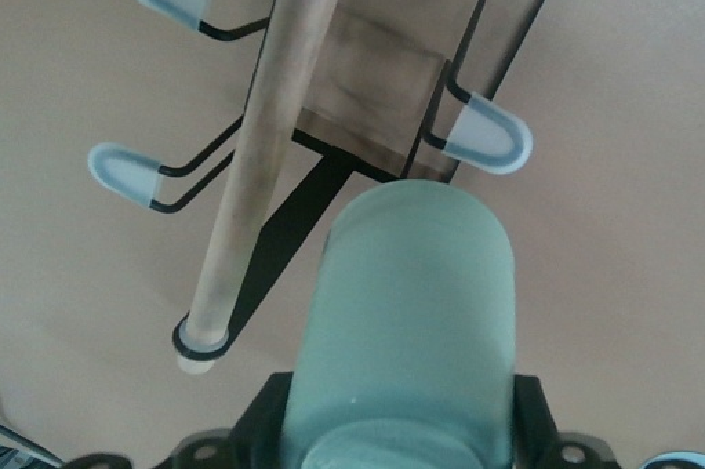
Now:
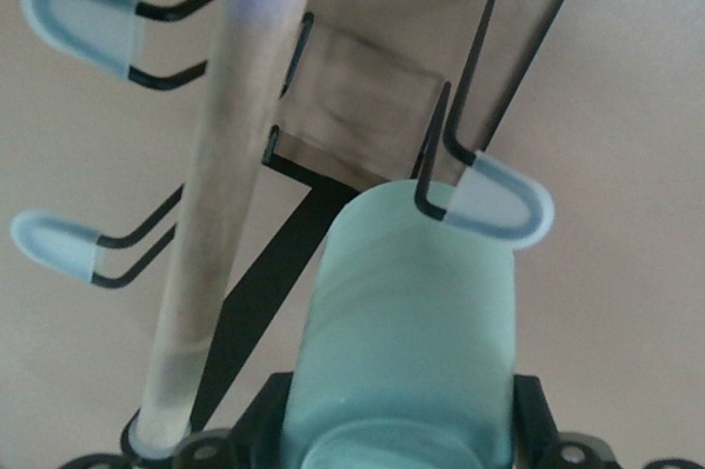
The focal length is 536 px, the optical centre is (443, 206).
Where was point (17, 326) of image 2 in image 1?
[41, 289]
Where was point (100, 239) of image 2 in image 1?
[160, 168]
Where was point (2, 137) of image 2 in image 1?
[40, 107]
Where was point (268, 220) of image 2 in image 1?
[282, 187]
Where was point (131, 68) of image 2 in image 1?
[202, 22]
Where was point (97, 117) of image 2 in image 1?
[129, 90]
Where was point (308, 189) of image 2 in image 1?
[320, 157]
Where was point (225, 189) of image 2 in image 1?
[280, 110]
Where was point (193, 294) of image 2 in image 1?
[247, 200]
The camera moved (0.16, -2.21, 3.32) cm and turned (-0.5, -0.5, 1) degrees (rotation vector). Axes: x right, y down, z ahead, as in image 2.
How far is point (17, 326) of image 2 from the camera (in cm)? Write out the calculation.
Same point in image 1: (41, 289)
Lens distortion: small
With the camera's turn undone = (41, 289) rotated by (0.5, 0.5, -1) degrees = (50, 291)
Shift in y = 291 - 326 = -35 px
Pixels from centre = 291 - 206 = 85 px
Depth = (focal length · move down - pixels from centre · move ahead) / shift = (536 · (-2.21) - 85 · 3.32) / (-35) = (-1184.56 - 282.2) / (-35) = -1466.76 / (-35) = 41.9 cm
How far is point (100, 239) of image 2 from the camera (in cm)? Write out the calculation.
Same point in image 1: (160, 168)
Lens distortion: small
With the camera's turn undone = (160, 168) rotated by (0.5, 0.5, -1) degrees = (165, 168)
Shift in y = 168 - 239 = -71 px
Pixels from centre = 168 - 206 = -38 px
Depth = (focal length · move down - pixels from centre · move ahead) / shift = (536 · (-2.21) - (-38) · 3.32) / (-71) = (-1184.56 - (-126.16)) / (-71) = -1058.4 / (-71) = 14.9 cm
